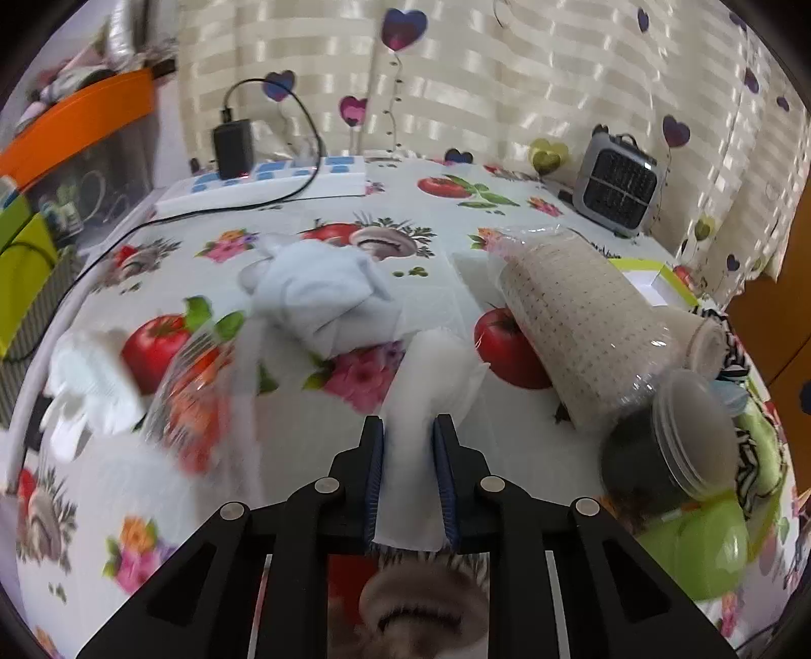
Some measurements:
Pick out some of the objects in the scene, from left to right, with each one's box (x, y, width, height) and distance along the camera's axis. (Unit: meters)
- clear plastic bag: [143, 322, 89, 152]; 0.113 m
- white power strip: [155, 156, 211, 62]; 0.292 m
- black power adapter: [212, 119, 42, 61]; 0.247 m
- clear plastic bag: [487, 226, 191, 209]; 0.129 m
- gray portable heater: [573, 126, 90, 111]; 0.310 m

